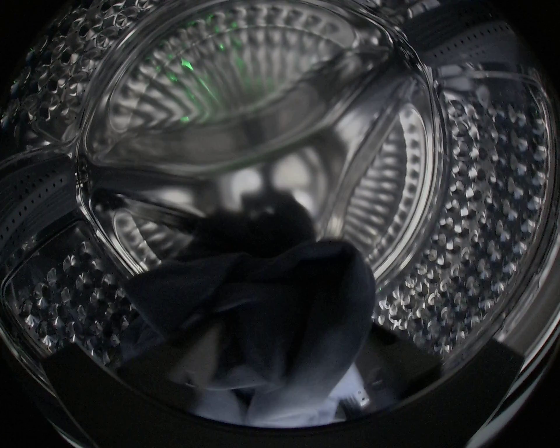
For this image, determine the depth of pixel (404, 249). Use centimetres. 21.9 cm
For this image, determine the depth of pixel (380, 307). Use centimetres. 21.1 cm
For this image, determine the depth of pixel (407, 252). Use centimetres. 21.3 cm
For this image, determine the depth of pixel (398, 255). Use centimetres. 22.4 cm
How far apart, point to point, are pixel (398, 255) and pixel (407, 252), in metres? 0.017 m
